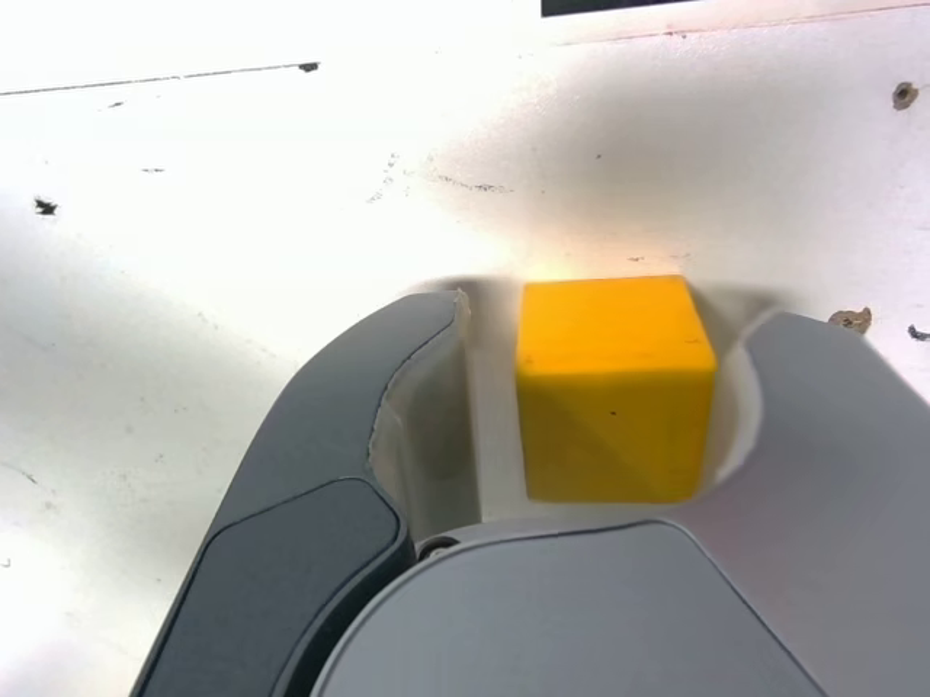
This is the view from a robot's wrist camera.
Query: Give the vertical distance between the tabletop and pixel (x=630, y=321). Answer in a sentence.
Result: Its height is 1.0 inches.
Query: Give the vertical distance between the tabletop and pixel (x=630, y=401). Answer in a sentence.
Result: It's 1.7 inches up.
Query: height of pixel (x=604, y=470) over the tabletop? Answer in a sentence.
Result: It's 1.7 inches up.
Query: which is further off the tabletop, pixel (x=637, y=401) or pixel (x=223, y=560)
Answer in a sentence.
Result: It's pixel (x=223, y=560).
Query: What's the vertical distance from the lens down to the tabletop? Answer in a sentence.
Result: It's 5.3 inches up.
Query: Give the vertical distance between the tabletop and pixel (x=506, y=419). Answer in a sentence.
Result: Its height is 0.0 inches.
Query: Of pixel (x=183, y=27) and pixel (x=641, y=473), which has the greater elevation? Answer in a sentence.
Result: It's pixel (x=641, y=473).
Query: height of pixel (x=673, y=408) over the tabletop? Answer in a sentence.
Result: It's 1.7 inches up.
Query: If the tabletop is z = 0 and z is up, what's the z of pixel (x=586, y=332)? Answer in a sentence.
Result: It's 1.1 inches up.
